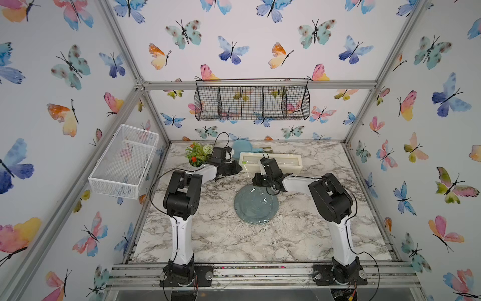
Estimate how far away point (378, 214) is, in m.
0.971
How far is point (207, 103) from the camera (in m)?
1.016
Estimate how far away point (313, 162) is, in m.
1.136
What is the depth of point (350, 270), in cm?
64.4
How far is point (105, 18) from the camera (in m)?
0.725
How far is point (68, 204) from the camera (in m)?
0.531
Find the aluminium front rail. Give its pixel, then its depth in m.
(117, 275), 0.765 m
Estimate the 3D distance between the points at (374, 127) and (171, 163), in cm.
115.6
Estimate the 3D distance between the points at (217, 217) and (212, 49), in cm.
77.7
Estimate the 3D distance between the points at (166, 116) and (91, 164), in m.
0.574
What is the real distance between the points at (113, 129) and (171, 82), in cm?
37.9
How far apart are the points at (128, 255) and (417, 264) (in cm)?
121.1
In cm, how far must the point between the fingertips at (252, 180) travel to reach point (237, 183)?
8.4
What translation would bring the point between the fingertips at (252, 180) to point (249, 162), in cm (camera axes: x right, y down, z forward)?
-1.6, -10.1, 0.9
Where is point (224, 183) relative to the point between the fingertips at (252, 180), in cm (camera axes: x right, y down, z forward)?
-15.2, 1.7, 0.7
